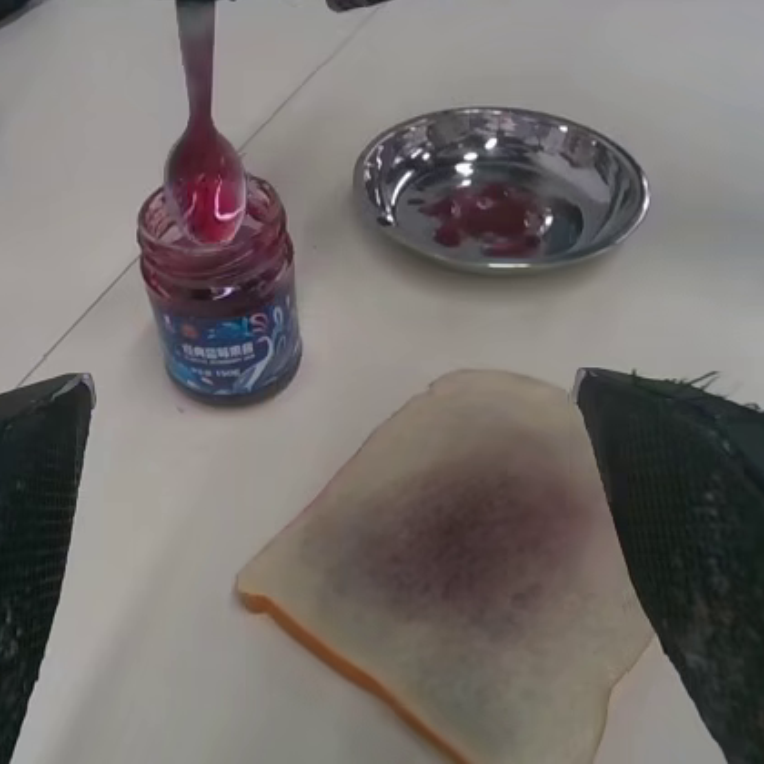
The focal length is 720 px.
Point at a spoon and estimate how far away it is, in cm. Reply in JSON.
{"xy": [201, 146], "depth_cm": 23.2}
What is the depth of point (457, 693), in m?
0.203
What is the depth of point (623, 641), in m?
0.212
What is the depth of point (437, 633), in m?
0.214
